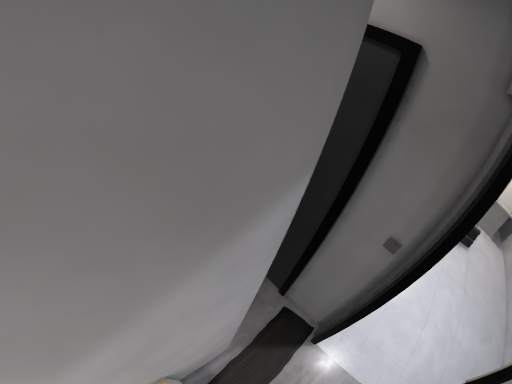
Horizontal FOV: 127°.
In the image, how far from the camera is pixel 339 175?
1.18 metres

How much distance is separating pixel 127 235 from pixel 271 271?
2.00 metres

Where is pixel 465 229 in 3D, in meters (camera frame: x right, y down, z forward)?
(0.806, 0.144, 0.622)

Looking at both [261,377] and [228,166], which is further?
[261,377]

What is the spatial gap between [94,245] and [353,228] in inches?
51.84

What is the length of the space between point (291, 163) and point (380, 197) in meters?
0.96

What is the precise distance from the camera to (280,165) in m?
0.30

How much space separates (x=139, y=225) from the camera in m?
0.19

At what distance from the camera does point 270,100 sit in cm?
20.5

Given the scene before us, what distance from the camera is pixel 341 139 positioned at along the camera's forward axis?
43.18 inches

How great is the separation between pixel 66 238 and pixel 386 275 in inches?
57.55

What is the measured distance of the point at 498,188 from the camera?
48.5 centimetres

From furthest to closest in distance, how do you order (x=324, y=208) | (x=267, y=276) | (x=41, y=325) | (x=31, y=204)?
(x=267, y=276)
(x=324, y=208)
(x=41, y=325)
(x=31, y=204)

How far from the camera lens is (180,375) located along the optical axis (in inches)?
42.66

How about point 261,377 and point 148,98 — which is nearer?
point 148,98

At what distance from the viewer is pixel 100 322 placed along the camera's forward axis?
0.22 meters

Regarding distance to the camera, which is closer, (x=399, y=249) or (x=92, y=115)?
(x=92, y=115)

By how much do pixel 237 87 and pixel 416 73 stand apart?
970 mm

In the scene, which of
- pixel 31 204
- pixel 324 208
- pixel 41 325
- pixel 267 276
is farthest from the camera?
pixel 267 276

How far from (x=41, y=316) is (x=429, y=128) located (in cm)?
121.6

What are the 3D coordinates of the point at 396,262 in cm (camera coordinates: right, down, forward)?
(79.0, 39.7, 109.3)

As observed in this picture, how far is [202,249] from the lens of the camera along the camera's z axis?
29.0cm

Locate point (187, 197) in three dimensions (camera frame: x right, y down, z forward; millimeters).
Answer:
(-64, 5, 210)
